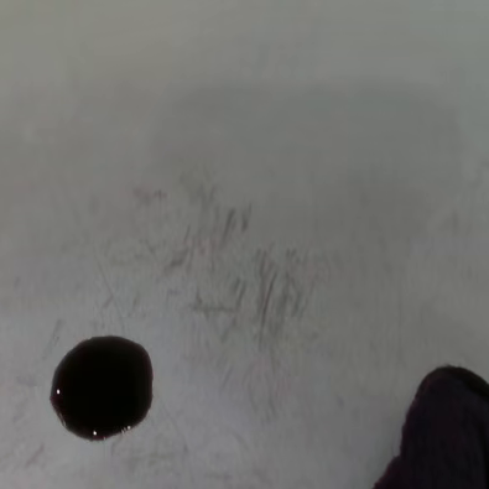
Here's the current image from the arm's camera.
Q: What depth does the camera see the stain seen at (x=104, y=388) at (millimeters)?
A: Roughly 227 mm.
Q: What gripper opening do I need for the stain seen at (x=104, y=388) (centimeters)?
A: roughly 3.0 cm
